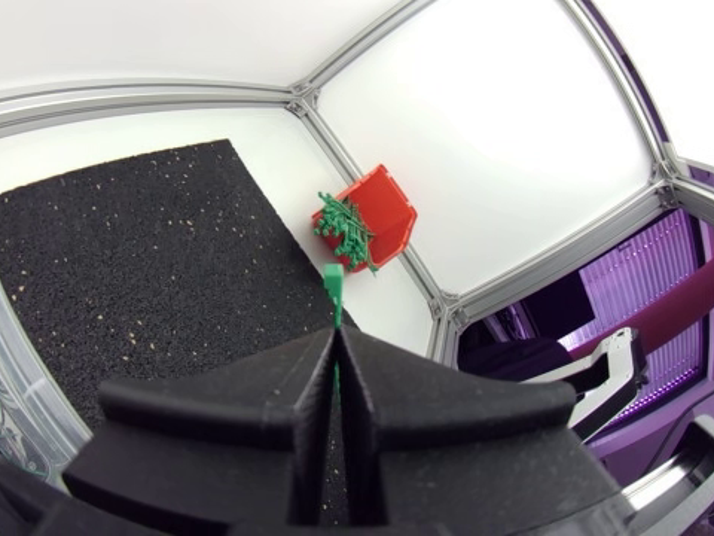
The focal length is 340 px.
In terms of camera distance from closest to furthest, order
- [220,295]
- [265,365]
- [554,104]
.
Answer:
[265,365] < [220,295] < [554,104]

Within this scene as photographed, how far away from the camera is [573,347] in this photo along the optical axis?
231.6 centimetres

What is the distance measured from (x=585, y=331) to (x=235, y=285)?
9.496ft

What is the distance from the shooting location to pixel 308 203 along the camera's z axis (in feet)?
2.118

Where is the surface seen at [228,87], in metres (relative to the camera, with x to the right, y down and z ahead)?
(-0.239, -0.337, 0.534)

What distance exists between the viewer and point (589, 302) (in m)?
1.751

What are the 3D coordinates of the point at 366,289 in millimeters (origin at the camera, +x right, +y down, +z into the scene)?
(20, 43, 676)

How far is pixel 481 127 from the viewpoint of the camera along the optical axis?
2.363 ft

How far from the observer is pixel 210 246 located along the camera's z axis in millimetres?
387

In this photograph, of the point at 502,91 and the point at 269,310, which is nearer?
the point at 269,310

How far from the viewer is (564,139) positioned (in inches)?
26.17

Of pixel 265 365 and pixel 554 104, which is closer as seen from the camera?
pixel 265 365

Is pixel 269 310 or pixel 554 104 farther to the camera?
pixel 554 104

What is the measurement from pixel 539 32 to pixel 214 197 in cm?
79.8

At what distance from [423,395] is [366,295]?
61.6 cm

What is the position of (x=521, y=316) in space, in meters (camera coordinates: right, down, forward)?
(1.054, 0.322, 1.972)

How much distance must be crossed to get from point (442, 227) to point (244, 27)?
653mm

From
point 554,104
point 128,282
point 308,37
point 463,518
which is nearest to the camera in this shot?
point 463,518

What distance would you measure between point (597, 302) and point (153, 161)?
3.144m

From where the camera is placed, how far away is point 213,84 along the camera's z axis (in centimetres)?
49.5

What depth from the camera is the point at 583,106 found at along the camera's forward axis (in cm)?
61.3

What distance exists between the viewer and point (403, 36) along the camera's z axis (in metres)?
0.674

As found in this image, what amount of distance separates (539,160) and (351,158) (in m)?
0.480
